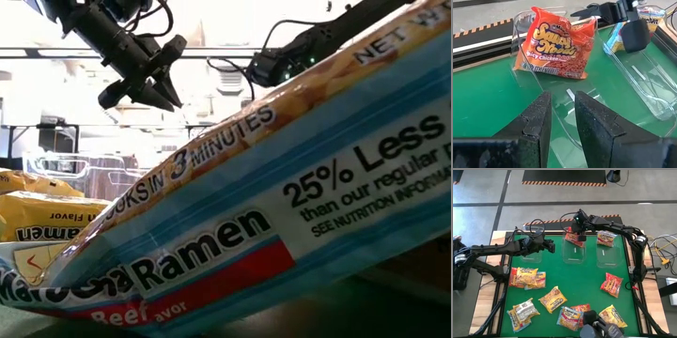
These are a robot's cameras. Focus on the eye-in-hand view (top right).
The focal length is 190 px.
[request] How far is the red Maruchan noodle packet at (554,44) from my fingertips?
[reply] 20.9 cm
